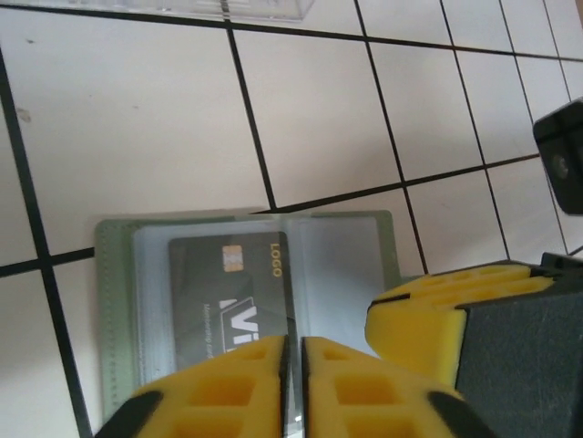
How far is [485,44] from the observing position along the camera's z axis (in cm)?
31.7

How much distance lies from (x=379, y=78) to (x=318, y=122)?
6.6 cm

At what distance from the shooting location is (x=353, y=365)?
7.4 cm

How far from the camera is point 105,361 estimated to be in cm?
13.2

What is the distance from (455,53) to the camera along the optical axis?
0.290 m

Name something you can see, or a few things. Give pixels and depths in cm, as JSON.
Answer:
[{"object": "dark VIP card", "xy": [227, 292], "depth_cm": 15.6}]

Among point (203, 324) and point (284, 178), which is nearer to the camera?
point (203, 324)

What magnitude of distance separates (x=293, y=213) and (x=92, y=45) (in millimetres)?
117

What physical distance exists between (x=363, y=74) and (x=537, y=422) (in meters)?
0.201

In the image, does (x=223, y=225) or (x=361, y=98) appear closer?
(x=223, y=225)

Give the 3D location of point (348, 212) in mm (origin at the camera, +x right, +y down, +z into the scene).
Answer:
(34, -5, 208)

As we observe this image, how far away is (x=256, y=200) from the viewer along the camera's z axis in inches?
7.06

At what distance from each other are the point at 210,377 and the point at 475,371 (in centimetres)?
8.1

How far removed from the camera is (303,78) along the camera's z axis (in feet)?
0.675

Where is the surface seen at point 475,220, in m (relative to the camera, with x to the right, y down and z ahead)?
(0.141, -0.001, 0.271)

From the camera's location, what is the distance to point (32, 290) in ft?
0.420

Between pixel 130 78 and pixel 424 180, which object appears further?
pixel 424 180

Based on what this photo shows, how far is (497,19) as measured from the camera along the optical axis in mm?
336
